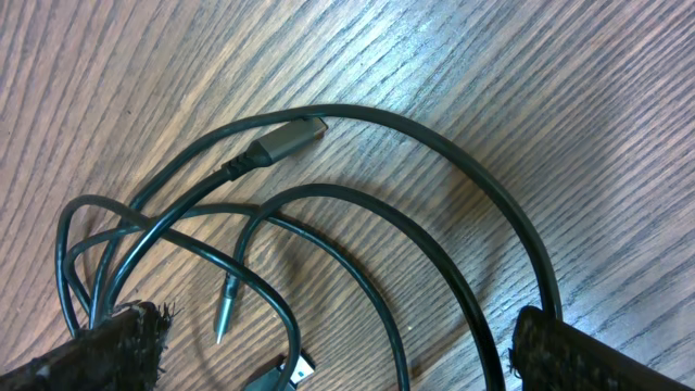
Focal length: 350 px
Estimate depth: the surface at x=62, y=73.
17.2 cm
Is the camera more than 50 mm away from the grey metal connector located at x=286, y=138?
yes
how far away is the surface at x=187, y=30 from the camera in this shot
15.1 cm
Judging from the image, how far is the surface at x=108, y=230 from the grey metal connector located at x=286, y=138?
11.5 cm
